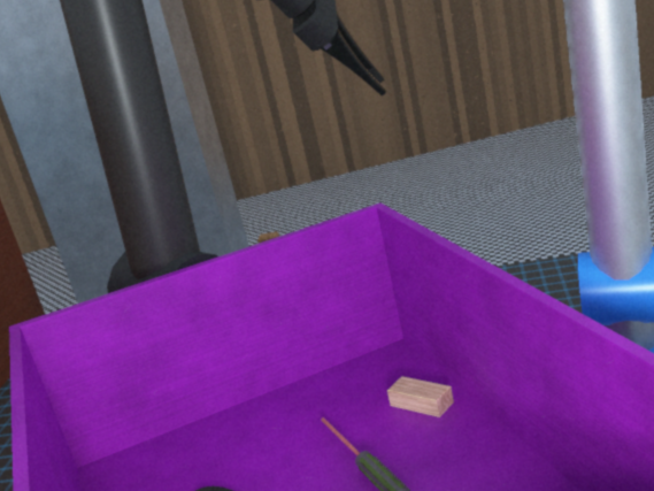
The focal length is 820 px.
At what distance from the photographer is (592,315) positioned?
0.750 metres

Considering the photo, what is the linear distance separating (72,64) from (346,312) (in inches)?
73.45

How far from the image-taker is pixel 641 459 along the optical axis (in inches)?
21.74

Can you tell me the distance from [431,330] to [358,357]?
117mm

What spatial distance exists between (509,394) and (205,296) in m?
0.330

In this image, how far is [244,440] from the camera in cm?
83.5

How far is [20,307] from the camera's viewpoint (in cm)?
115.6

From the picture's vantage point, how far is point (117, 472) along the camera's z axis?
83.6 centimetres

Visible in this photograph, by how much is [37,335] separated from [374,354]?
0.360 m

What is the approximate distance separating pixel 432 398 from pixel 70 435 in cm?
37.1

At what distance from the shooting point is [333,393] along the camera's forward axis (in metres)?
0.880

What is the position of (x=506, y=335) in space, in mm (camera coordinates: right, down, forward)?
(154, 77, 693)

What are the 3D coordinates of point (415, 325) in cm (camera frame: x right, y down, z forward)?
(9.9, 9.0, 90.4)

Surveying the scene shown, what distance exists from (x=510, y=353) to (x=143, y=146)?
1.457 ft

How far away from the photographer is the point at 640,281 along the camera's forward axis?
728mm

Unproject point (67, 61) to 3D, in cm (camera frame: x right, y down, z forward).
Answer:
(-77.4, -54.9, 249.9)

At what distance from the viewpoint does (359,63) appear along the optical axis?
1133 millimetres

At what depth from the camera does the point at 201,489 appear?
0.765 m
